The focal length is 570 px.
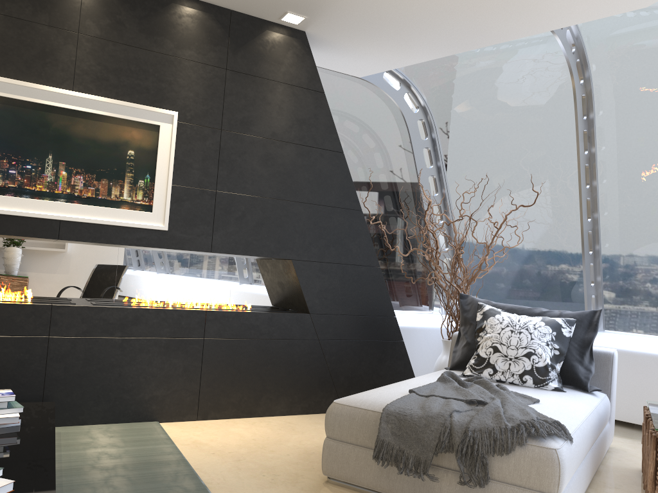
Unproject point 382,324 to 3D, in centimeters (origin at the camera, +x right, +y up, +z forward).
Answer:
(43, -64, 464)

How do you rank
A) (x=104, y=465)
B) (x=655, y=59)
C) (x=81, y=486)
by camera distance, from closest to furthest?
(x=81, y=486) < (x=104, y=465) < (x=655, y=59)

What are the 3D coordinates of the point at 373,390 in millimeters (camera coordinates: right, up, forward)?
(245, -803, 3172)

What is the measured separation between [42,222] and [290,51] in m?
2.12

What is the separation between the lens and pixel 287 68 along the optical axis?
4262mm

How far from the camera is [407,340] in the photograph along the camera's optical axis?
5476mm

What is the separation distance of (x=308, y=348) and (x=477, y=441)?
6.59 feet

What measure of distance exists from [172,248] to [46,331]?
91cm

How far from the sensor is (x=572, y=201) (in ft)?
17.1

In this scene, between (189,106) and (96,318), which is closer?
(96,318)

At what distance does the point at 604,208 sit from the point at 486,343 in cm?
214

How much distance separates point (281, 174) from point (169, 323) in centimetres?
133

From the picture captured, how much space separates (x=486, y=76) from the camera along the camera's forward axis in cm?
537

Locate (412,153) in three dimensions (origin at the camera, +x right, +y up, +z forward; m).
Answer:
(0.87, 0.98, 5.94)

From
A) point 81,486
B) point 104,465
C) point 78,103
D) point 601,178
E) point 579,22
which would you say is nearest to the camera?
point 81,486

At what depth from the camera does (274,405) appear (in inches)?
165

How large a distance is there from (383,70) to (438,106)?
108cm

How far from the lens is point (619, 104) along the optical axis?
15.7 feet

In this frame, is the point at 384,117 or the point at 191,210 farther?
the point at 384,117

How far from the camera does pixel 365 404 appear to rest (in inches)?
114

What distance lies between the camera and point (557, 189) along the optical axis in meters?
5.29

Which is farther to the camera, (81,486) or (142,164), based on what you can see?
(142,164)

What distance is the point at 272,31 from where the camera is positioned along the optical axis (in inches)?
166
